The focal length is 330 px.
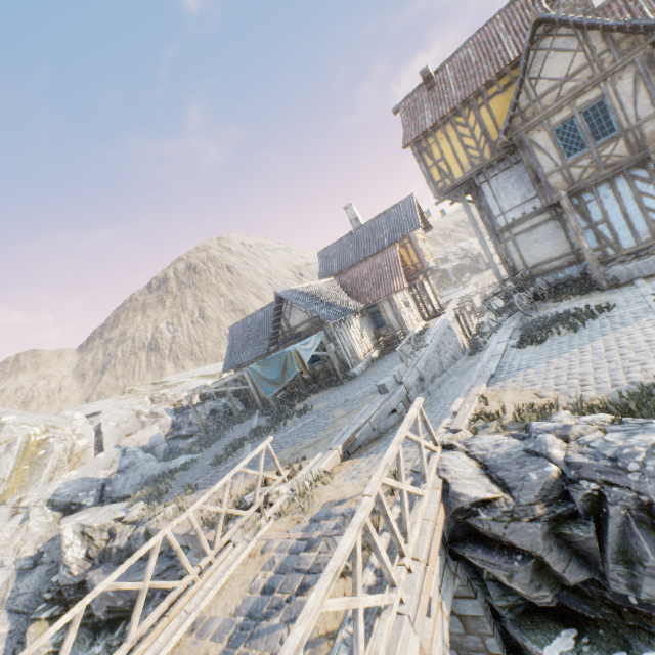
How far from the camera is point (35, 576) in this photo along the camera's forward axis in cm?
1284

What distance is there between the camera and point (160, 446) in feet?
70.1

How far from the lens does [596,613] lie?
4.97 meters

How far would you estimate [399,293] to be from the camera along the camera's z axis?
2342 centimetres

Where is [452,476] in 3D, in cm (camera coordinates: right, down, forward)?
(216, 256, 563)

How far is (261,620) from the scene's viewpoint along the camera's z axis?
4.57 metres

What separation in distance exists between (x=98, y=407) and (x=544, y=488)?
123 feet

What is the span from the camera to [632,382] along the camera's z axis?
6152 millimetres

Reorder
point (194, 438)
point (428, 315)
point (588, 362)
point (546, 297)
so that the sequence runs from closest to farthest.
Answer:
point (588, 362) → point (546, 297) → point (194, 438) → point (428, 315)

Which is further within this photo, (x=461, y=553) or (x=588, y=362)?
(x=588, y=362)

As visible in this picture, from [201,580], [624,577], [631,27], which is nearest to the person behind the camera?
[624,577]

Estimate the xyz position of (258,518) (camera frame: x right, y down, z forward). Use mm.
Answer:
(-1572, 4344, 7453)

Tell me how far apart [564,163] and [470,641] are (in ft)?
49.0

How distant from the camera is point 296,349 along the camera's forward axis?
16.1m

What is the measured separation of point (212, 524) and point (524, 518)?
23.4 feet

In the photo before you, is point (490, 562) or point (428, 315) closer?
point (490, 562)

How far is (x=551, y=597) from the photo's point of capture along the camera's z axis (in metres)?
5.16

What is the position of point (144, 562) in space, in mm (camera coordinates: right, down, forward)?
(-5792, 7446, 10383)

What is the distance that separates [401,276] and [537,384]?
1460 cm

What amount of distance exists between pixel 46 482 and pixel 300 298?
15.9 m

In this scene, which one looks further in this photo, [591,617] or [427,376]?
[427,376]

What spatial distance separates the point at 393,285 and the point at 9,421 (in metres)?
24.3

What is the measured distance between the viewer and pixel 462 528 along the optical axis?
5.35 metres
